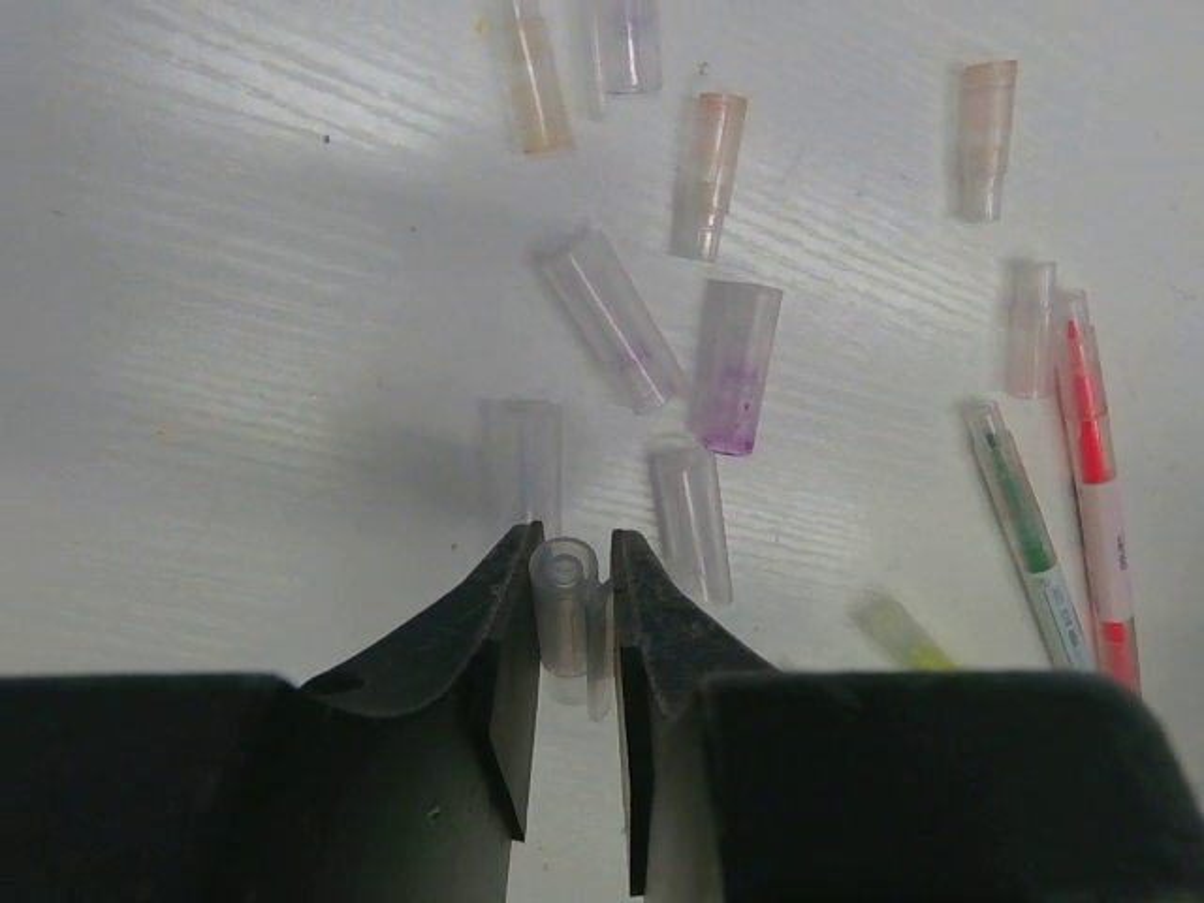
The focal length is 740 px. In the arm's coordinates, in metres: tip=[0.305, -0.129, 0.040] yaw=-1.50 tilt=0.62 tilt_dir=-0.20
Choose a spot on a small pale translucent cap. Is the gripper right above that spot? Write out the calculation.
Small pale translucent cap: pixel (1029, 362)
Spot straight below the gripper: (578, 542)
Gap right in the image ≈ 0.120 m
Gap up in the image ≈ 0.029 m
Image right, in the arm's axes = (cos(yaw), sin(yaw)) = (cos(-1.50), sin(-1.50)) = (0.071, -0.997)
Image up, in the arm's axes = (-sin(yaw), cos(yaw)) = (0.997, 0.071)
Move = gap right × image right + gap up × image up = 0.120 × (0.071, -0.997) + 0.029 × (0.997, 0.071) = (0.037, -0.118) m
Goal = tip + move = (0.305, -0.129) + (0.037, -0.118) = (0.342, -0.247) m
Length of the move = √(0.037² + (-0.118)²) = 0.124 m
Lined up (within 0.02 m)? 0.124 ≥ 0.02, so no
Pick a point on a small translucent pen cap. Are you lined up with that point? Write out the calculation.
Small translucent pen cap: pixel (717, 130)
Spot straight below the gripper: (578, 542)
Gap right in the image ≈ 0.035 m
Gap up in the image ≈ 0.081 m
Image right, in the arm's axes = (cos(yaw), sin(yaw)) = (cos(-1.50), sin(-1.50)) = (0.071, -0.997)
Image up, in the arm's axes = (-sin(yaw), cos(yaw)) = (0.997, 0.071)
Move = gap right × image right + gap up × image up = 0.035 × (0.071, -0.997) + 0.081 × (0.997, 0.071) = (0.083, -0.029) m
Goal = tip + move = (0.305, -0.129) + (0.083, -0.029) = (0.388, -0.158) m
Length of the move = √(0.083² + (-0.029)²) = 0.088 m
Lined up (within 0.02 m)? 0.088 ≥ 0.02, so no
